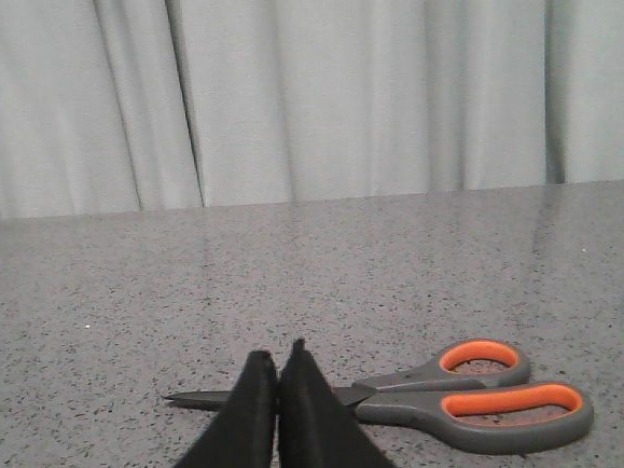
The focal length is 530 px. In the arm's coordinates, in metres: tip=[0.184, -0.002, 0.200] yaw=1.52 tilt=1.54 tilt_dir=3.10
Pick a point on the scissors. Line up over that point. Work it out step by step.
Scissors: pixel (441, 394)
Going straight down, the gripper lands: below the image
Offset right in the image ≈ 0.072 m
Offset up in the image ≈ 0.111 m
Image right, in the arm's axes = (cos(yaw), sin(yaw)) = (cos(1.52), sin(1.52)) = (0.051, 0.999)
Image up, in the arm's axes = (-sin(yaw), cos(yaw)) = (-0.999, 0.051)
Move = offset right × image right + offset up × image up = 0.072 × (0.051, 0.999) + 0.111 × (-0.999, 0.051) = (-0.107, 0.078) m
Goal = tip + move = (0.184, -0.002) + (-0.107, 0.078) = (0.077, 0.076) m
Distance to move = √((-0.107)² + 0.078²) = 0.132 m
Already lined up (within 0.02 m)? 0.132 ≥ 0.02, so no
